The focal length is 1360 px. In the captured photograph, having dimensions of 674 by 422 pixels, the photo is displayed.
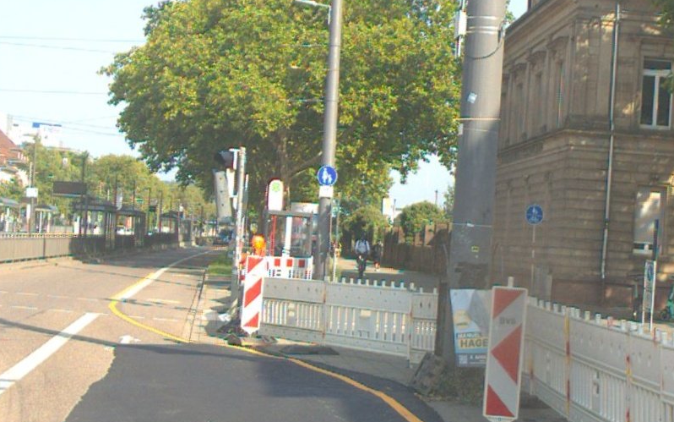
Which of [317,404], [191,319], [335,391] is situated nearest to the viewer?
[317,404]

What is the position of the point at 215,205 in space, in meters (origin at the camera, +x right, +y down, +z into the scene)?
(-2.64, -0.12, 29.75)

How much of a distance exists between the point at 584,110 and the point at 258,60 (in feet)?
65.3

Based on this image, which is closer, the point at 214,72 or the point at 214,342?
the point at 214,342

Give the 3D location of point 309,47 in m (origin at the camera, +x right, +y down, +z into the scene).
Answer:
(-1.12, -6.42, 56.65)

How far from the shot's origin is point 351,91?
5858 centimetres

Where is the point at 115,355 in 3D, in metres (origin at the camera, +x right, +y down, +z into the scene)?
(-2.90, 1.81, 17.87)

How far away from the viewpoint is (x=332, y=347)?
66.5 feet

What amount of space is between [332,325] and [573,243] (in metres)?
24.5

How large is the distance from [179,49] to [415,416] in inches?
1849

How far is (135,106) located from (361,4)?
1092 centimetres

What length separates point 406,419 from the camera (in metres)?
11.7

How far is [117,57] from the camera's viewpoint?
64.3 metres

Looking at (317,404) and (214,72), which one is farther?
(214,72)

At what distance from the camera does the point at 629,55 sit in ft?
144

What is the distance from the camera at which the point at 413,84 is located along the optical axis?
218ft

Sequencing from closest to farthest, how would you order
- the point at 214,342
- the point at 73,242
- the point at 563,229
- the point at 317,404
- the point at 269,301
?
1. the point at 317,404
2. the point at 214,342
3. the point at 269,301
4. the point at 563,229
5. the point at 73,242

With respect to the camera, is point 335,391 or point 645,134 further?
point 645,134

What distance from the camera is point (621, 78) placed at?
144 feet

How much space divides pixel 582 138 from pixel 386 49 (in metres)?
17.5

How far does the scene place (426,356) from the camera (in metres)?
15.4

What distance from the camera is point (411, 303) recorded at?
18.6 metres

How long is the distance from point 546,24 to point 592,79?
5196mm
